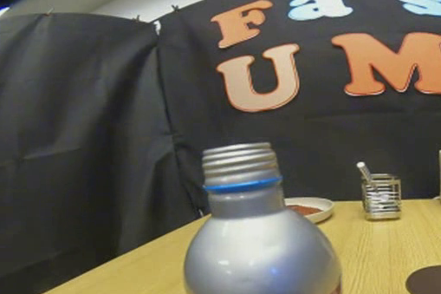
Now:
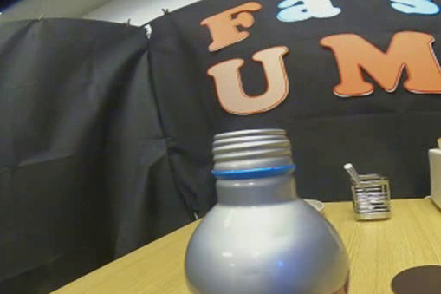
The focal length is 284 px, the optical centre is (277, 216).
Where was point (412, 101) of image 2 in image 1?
[423, 102]
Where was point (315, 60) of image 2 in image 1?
[326, 58]
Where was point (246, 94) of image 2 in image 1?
[256, 92]
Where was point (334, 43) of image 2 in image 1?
[346, 42]
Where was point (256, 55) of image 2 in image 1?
[266, 53]
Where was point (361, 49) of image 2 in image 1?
[373, 49]
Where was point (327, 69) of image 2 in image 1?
[339, 68]
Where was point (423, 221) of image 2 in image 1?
[433, 222]
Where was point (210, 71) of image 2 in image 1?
[220, 68]
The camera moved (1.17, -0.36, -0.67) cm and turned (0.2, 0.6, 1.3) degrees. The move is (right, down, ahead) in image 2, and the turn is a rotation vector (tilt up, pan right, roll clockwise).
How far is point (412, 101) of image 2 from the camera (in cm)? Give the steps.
Same point in image 1: (423, 102)
Lens distortion: too large to triangulate
Estimated depth ≈ 60.4 cm
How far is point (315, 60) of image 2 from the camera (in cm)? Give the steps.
Same point in image 1: (326, 58)
Lens distortion: too large to triangulate
Estimated depth ≈ 66.4 cm
